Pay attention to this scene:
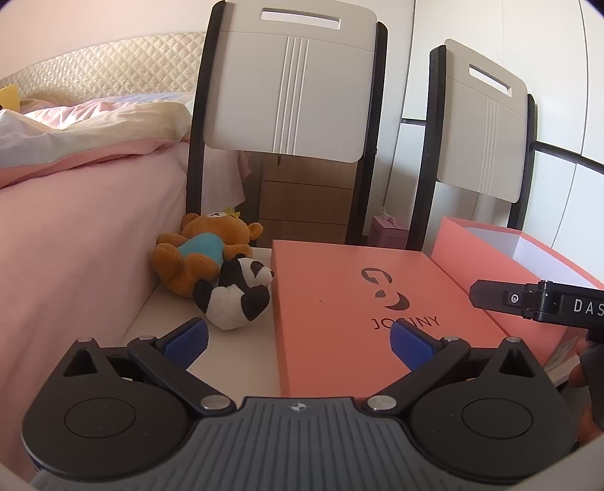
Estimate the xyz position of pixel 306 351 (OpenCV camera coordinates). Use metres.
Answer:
(0.008, 0.092, 0.254)

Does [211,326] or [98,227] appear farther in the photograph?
[211,326]

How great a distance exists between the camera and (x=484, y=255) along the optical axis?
0.381 metres

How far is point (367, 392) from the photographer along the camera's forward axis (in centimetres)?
21.3

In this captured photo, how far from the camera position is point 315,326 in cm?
28.9

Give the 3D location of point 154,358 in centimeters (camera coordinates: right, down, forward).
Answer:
(-4.6, 3.4, 7.8)

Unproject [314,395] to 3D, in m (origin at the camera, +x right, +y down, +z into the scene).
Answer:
(0.013, 0.113, 0.206)

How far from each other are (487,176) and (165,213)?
643mm

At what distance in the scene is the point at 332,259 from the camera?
1.450 ft

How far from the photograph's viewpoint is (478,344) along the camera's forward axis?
0.278m

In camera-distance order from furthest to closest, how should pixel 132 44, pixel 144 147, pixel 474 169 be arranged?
pixel 132 44, pixel 474 169, pixel 144 147

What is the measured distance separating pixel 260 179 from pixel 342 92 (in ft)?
1.823

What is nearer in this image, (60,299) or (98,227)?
(60,299)

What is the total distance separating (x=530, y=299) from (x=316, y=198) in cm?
91.4

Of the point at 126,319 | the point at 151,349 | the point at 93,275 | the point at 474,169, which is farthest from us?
the point at 474,169

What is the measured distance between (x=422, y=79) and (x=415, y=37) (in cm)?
29.2

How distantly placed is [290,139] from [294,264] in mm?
221

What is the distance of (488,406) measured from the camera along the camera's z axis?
0.049 m

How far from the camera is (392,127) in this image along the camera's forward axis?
1.295 metres

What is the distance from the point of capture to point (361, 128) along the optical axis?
1.539ft

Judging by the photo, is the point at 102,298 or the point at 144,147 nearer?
the point at 102,298

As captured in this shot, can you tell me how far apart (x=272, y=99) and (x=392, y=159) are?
1.102m

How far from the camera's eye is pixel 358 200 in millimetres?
511
